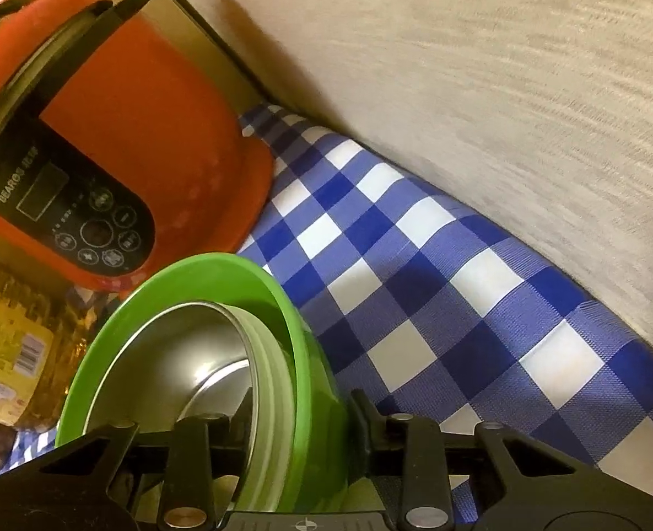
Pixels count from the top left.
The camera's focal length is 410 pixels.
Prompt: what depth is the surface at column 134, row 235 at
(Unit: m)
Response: about 0.255m

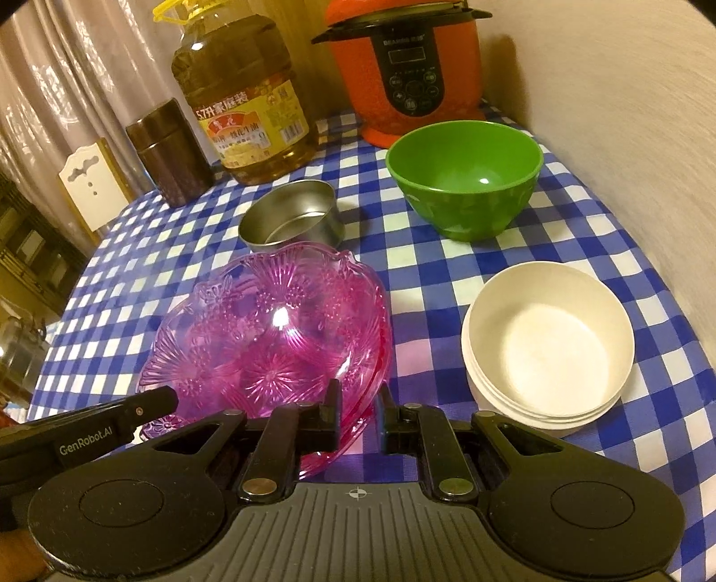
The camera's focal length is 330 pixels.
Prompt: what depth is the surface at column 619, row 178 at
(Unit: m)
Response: about 0.255m

